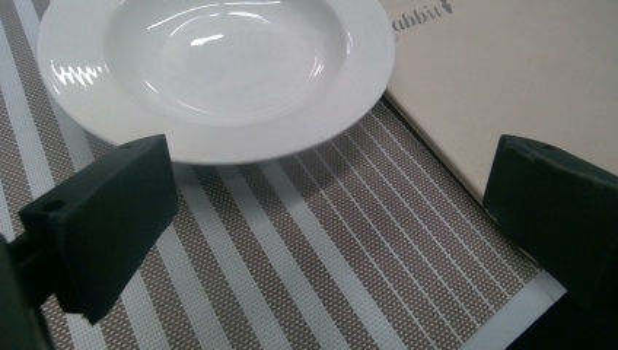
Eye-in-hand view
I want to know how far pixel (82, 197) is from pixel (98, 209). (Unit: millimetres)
4
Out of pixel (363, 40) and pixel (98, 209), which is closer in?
pixel (98, 209)
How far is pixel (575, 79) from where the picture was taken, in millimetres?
248
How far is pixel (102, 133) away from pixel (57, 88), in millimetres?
39
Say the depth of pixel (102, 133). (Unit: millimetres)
152
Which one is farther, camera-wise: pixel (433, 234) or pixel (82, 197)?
pixel (433, 234)
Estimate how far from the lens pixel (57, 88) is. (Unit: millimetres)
161
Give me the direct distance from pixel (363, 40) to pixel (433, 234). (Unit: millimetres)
131
